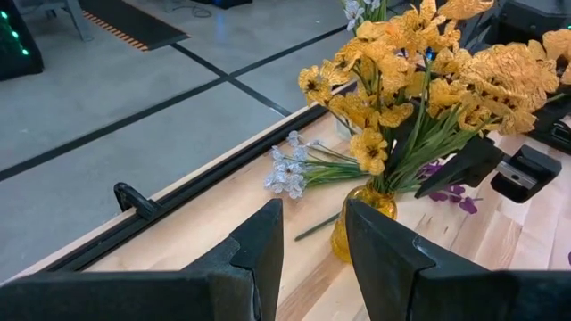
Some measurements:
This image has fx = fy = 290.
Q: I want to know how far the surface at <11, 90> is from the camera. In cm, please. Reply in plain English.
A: Measured from the camera, the surface at <11, 90> is 176 cm away.
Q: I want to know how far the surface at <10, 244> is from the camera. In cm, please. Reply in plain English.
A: Measured from the camera, the surface at <10, 244> is 112 cm away.
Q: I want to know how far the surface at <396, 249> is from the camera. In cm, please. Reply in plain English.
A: Measured from the camera, the surface at <396, 249> is 7 cm away.
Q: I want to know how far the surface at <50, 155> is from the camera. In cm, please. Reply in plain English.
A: Measured from the camera, the surface at <50, 155> is 144 cm away.
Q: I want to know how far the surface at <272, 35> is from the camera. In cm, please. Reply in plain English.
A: Measured from the camera, the surface at <272, 35> is 276 cm away.
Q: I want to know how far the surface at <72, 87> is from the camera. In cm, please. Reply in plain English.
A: Measured from the camera, the surface at <72, 87> is 184 cm away.
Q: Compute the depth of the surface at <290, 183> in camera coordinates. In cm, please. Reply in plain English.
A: Relative to the camera, the surface at <290, 183> sits at a depth of 41 cm.
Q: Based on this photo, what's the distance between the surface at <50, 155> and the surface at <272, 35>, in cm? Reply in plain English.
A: The surface at <50, 155> and the surface at <272, 35> sit about 206 cm from each other.
